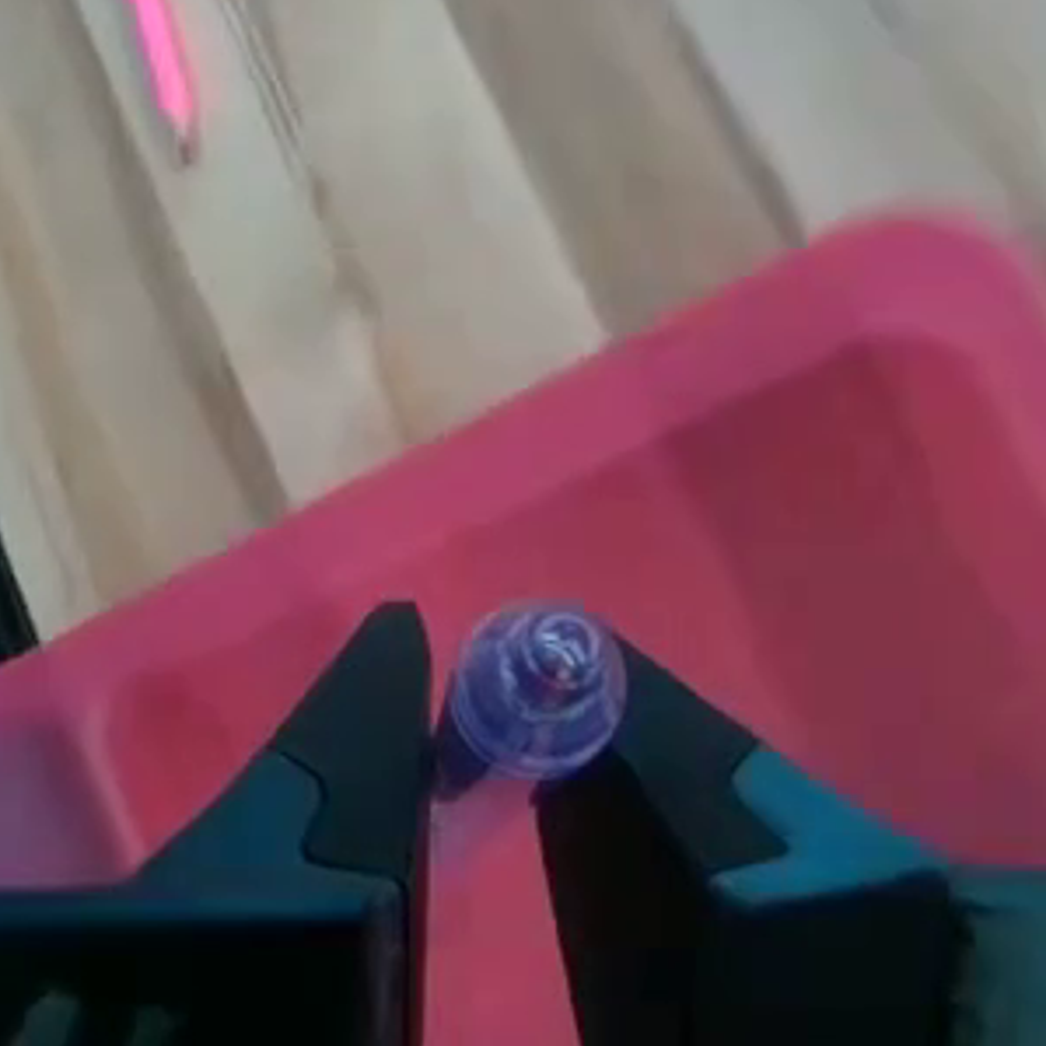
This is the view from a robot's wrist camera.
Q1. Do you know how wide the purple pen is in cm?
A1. I'd estimate 1.3 cm.

